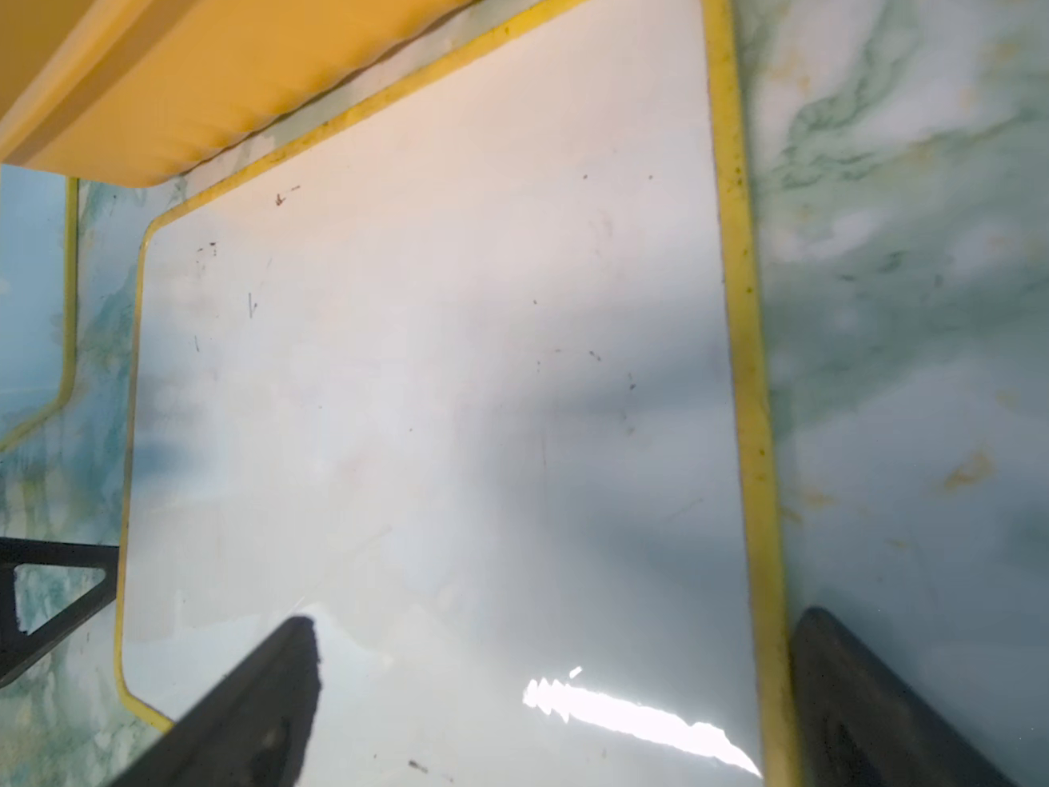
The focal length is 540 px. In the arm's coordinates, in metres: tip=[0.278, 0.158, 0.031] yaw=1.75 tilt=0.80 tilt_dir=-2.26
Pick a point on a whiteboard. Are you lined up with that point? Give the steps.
Whiteboard: at (437, 439)
Where the gripper would land, going straight down: (599, 606)
Error right in the picture ≈ -0.049 m
Error up in the picture ≈ 0.032 m
Picture right, in the arm's axes = (cos(yaw), sin(yaw)) = (cos(1.75), sin(1.75)) = (-0.178, 0.984)
Picture up, in the arm's axes = (-sin(yaw), cos(yaw)) = (-0.984, -0.178)
Move = error right × picture right + error up × picture up = -0.049 × (-0.178, 0.984) + 0.032 × (-0.984, -0.178) = (-0.023, -0.054) m
Target = tip + move = (0.278, 0.158) + (-0.023, -0.054) = (0.255, 0.104) m
Distance to move = √((-0.023)² + (-0.054)²) = 0.059 m
Lined up (within 0.02 m)? 0.059 ≥ 0.02, so no
